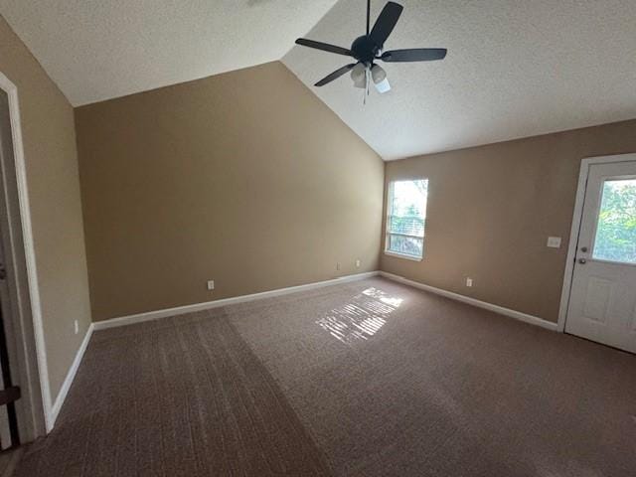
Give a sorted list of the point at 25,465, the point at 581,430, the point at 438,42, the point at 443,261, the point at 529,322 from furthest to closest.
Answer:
the point at 443,261 → the point at 529,322 → the point at 438,42 → the point at 581,430 → the point at 25,465

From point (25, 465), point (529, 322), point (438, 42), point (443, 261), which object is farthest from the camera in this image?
point (443, 261)

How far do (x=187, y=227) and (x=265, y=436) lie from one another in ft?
8.60

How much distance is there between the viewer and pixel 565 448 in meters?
1.66

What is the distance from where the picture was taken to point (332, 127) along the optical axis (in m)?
4.54

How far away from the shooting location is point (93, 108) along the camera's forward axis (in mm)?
2854

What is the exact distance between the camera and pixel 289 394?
2.11 metres

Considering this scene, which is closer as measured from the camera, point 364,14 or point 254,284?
point 364,14

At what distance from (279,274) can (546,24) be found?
3.96 metres

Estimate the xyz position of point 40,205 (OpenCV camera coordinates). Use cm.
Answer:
(-191, -23, 183)

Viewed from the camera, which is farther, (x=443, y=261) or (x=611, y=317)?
(x=443, y=261)

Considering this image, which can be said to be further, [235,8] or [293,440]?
[235,8]

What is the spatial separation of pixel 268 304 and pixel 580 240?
13.0 feet

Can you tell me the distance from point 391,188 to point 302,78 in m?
2.59

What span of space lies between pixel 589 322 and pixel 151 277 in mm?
5188

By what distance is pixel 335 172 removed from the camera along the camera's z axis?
4684 millimetres

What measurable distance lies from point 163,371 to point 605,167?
489 cm

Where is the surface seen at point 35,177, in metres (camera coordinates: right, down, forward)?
(-1.89, -0.41, 1.79)

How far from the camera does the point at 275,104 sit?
392 centimetres

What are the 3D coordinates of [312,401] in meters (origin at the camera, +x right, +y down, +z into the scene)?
(-0.04, 1.24, 2.03)

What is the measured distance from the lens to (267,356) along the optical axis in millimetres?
2629

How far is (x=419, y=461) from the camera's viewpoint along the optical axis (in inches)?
61.5

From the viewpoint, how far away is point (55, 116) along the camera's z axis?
2215 millimetres
